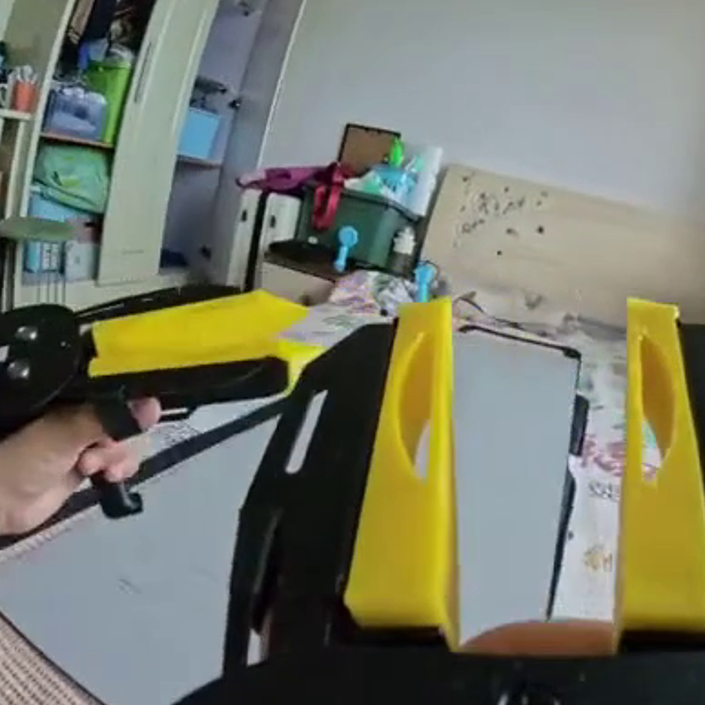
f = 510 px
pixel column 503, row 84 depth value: 2.62 m.
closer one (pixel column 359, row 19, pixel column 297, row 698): Pixel column 297, row 698.
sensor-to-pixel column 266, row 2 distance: 3.31 m.
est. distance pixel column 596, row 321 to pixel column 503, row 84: 1.47 m.
